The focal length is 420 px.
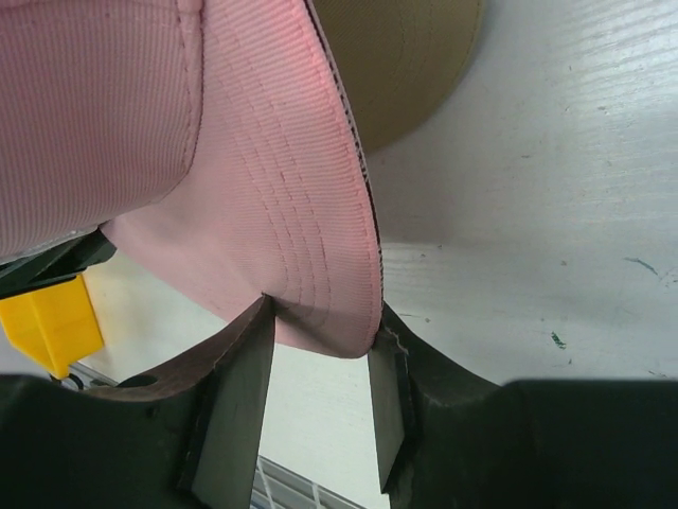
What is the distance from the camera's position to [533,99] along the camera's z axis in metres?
0.155

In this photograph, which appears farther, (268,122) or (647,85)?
(647,85)

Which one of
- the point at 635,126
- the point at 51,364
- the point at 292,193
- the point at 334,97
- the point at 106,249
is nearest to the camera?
the point at 334,97

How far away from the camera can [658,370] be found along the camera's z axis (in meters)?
0.155

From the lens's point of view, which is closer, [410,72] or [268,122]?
[268,122]

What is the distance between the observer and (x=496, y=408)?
0.124ft

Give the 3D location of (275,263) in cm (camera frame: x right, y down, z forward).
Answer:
(-2.1, 0.1, 13.8)

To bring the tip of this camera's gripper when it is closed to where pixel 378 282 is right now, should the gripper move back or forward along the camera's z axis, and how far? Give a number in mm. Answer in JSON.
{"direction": "back", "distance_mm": 40}

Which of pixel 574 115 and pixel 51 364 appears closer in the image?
pixel 574 115

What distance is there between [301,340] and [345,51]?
12.3 centimetres

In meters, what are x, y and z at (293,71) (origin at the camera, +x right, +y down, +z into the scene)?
(-0.010, -0.043, 0.094)

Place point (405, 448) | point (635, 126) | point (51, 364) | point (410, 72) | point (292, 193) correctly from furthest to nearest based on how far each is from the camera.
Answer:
point (51, 364) → point (410, 72) → point (635, 126) → point (292, 193) → point (405, 448)

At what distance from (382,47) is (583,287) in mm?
127

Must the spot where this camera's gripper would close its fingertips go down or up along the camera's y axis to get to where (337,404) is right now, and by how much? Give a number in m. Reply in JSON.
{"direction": "down", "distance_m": 0.081}

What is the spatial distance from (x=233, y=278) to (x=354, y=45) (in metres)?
0.110

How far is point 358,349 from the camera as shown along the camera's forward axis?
13.0 cm

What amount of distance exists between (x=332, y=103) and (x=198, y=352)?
6.4 centimetres

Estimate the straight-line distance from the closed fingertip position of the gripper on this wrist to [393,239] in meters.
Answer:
0.078

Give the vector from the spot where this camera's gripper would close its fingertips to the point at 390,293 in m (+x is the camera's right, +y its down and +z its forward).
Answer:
(0.034, 0.001, 0.076)

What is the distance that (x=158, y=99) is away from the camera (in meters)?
0.116

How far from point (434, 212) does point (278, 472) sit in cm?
28.7

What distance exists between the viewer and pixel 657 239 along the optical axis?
0.144 metres

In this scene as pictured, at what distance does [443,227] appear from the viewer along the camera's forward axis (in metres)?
0.194

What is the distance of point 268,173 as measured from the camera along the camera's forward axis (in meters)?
0.119

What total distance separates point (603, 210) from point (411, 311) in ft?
0.333

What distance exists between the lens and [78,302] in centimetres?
52.9

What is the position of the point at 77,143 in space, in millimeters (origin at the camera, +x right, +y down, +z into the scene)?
(-71, -32, 112)
